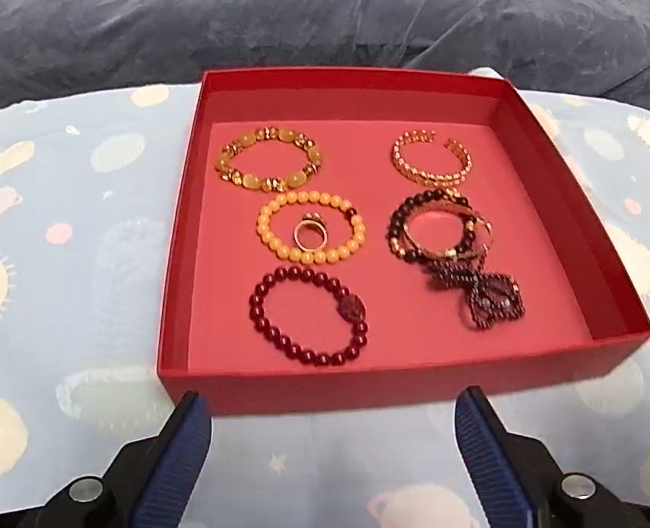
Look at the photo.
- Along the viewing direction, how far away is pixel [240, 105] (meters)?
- Approximately 0.340m.
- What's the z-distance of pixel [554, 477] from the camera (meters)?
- 0.077m, roughly.
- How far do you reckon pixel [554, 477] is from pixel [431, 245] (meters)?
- Looks like 0.217m.
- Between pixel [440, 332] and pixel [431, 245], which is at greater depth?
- Pixel [431, 245], by depth.
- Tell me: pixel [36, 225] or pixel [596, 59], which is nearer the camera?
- Going with pixel [36, 225].
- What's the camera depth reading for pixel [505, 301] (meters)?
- That's 0.257m.
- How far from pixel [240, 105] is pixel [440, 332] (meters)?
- About 0.222m apart.
